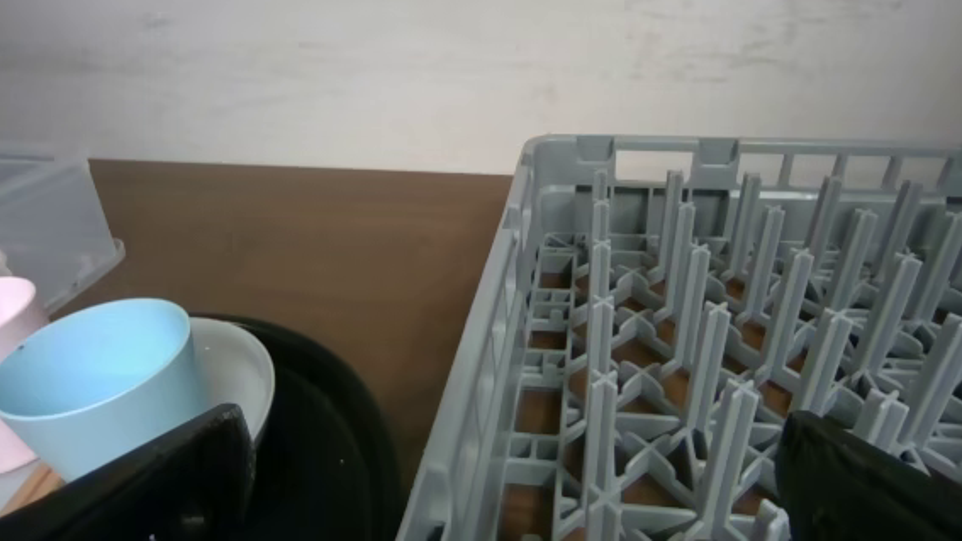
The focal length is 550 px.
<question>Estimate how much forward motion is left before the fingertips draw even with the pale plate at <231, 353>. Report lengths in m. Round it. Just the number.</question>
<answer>0.22</answer>
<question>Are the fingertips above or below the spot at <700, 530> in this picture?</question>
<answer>Above</answer>
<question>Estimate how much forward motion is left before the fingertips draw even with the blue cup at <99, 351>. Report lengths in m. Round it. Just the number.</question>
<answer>0.14</answer>
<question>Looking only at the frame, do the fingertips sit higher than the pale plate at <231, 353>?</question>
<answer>No</answer>
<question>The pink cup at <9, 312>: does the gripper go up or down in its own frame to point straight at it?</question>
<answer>down</answer>
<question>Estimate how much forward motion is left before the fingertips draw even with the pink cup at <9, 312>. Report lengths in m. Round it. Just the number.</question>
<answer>0.17</answer>
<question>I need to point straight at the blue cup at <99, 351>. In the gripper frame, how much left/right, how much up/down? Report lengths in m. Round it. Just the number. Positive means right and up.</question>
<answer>-0.20, -0.09</answer>
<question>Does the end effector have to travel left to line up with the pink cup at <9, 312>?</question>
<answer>Yes</answer>
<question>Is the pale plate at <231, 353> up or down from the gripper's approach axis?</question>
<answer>down</answer>
